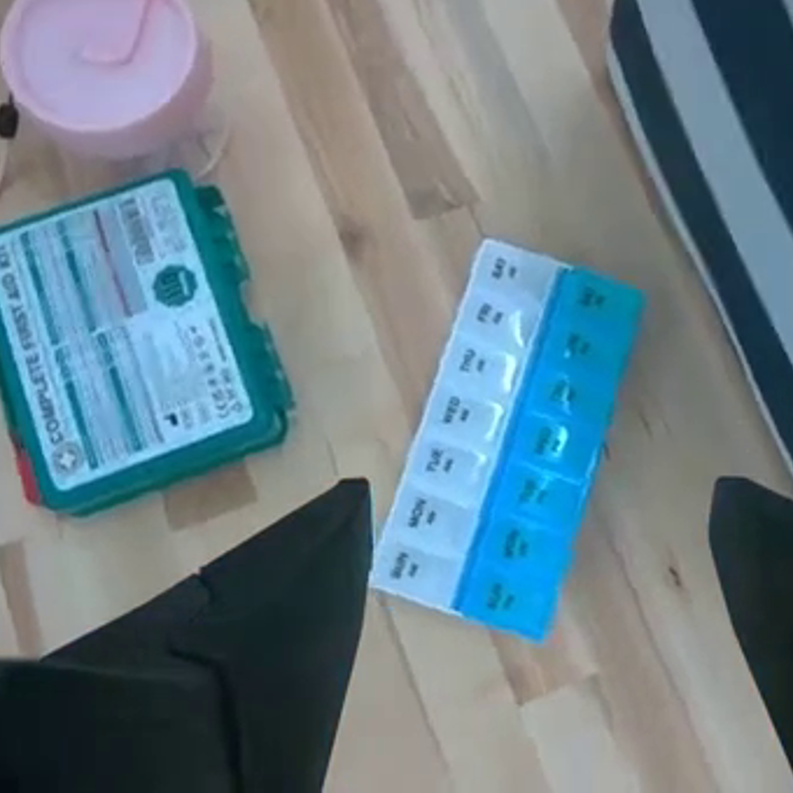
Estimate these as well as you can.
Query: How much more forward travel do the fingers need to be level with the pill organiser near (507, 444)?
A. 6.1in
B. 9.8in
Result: B
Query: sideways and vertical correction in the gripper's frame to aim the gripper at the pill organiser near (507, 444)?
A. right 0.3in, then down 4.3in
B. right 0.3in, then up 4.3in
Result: A
